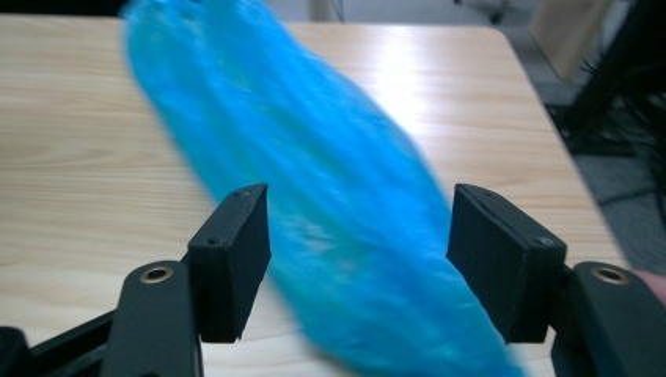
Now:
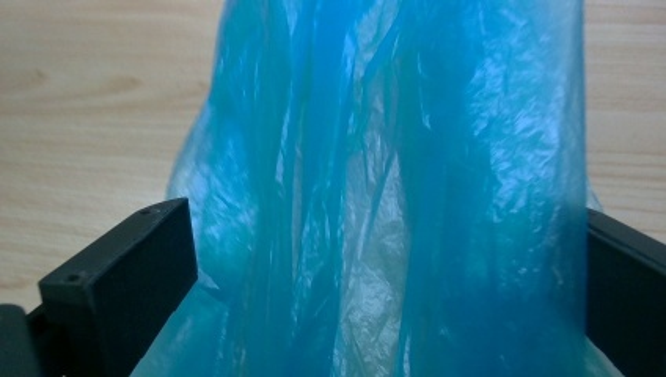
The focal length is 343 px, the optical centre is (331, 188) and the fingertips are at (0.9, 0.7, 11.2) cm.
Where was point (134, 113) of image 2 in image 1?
[104, 170]
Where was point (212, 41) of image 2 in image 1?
[156, 128]
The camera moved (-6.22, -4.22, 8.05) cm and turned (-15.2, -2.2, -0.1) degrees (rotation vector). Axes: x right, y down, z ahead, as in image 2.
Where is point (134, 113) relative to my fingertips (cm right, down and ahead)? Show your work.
Match in image 1: (104, 170)
Lens distortion: small
Without the rotation = (104, 170) rotated by (15.2, 2.2, 0.1) degrees = (112, 76)
Shift in y = 76 − 113 = -37 px
Pixels from centre = 76 − 188 = -112 px
Depth = (focal length × move down − pixels from centre × move ahead) / shift = (343 × (-4.22) − (-112) × 8.05) / (-37) = (-1447.46 − (-901.6)) / (-37) = -545.86 / (-37) = 14.8 cm
Right of the camera = (x − centre x) × depth / focal length = (134 − 331) × 14.8 / 343 = -8.5 cm
Down from the camera = (y − centre y) × depth / focal length = (113 − 188) × 14.8 / 343 = -3.2 cm
From the fingertips = (right, down, depth) − fingertips = (-8.5, -3.2, 14.8) − (0.9, 0.7, 11.2) = (-9.4, -3.9, 3.6) cm
If I closed now, would that point be between the fingertips? no
